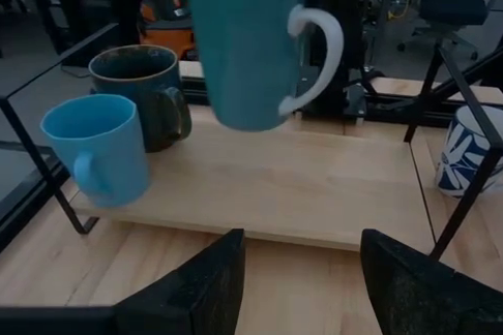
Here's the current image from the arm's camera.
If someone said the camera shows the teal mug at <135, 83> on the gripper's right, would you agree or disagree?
Disagree.
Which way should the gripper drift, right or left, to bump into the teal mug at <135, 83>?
Left.
